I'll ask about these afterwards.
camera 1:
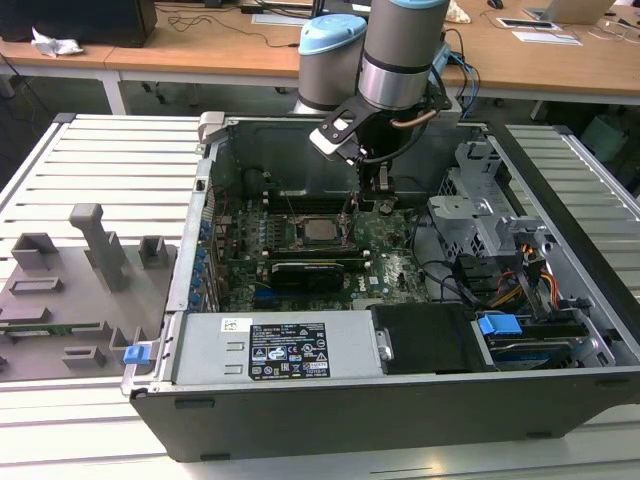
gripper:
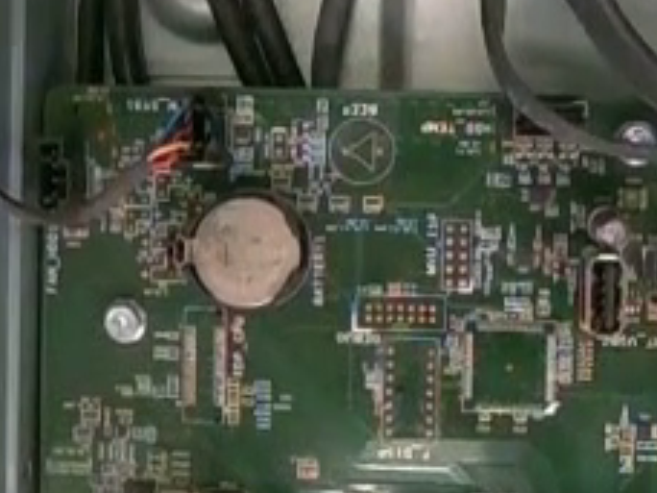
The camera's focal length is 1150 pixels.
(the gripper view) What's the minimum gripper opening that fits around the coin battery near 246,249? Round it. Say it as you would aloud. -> Two centimetres
